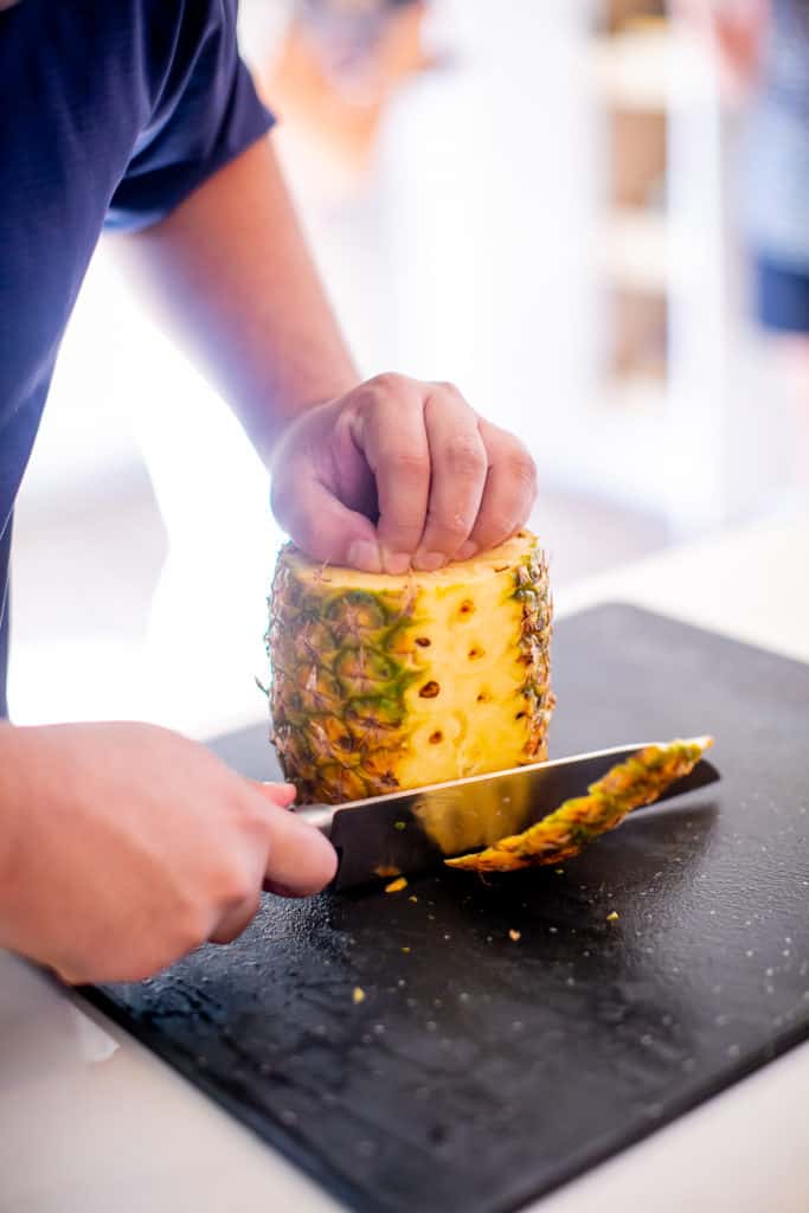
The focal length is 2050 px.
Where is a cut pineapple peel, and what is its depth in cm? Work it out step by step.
Position in the image: (591, 810)
Edges: (450, 866), (712, 740)
Size in pixels = sqrt((712 - 450)**2 + (866 - 740)**2) = 291 px
Real size ~ 12.4 cm
Distance from the camera = focal length * real size / size in pixels = 2050 * 12.4 / 291 = 87.4 cm
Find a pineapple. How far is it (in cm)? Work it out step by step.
Position in the image: (408, 672)
Edges: (271, 708), (549, 634)
Size in pixels = sqrt((549 - 271)**2 + (708 - 634)**2) = 288 px
Real size ~ 12.8 cm
Distance from the camera = focal length * real size / size in pixels = 2050 * 12.8 / 288 = 91.1 cm
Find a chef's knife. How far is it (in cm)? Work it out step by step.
Position in the image: (462, 815)
Edges: (335, 845), (710, 764)
Size in pixels = sqrt((710 - 335)**2 + (845 - 764)**2) = 384 px
Real size ~ 16.6 cm
Distance from the camera = focal length * real size / size in pixels = 2050 * 16.6 / 384 = 88.6 cm
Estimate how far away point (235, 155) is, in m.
1.044
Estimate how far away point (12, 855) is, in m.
0.728
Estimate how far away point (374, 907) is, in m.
0.863
